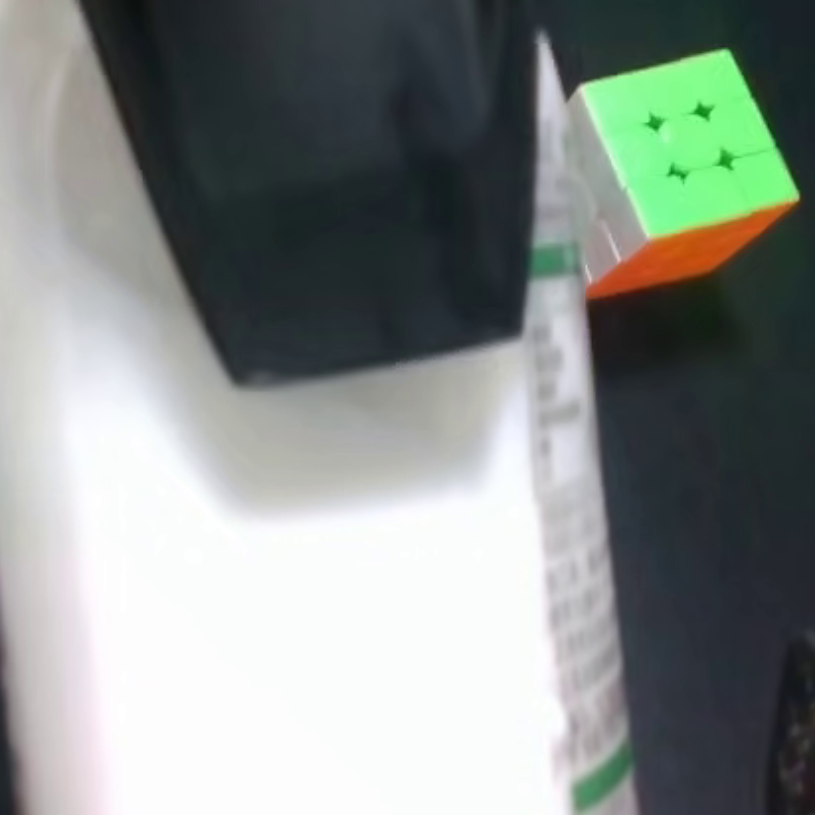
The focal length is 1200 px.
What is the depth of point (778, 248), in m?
0.429
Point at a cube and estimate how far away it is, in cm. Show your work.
Location: (685, 173)
Endpoints: (584, 193), (776, 146)
Size in pixels = √((776 - 584)² + (193 - 146)²) = 198 px
True size ≈ 5.9 cm
Distance from the camera = focal length · true size / size in pixels = 1200 · 5.9 / 198 = 35.8 cm
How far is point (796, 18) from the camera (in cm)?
46.0
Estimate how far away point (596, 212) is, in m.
0.377
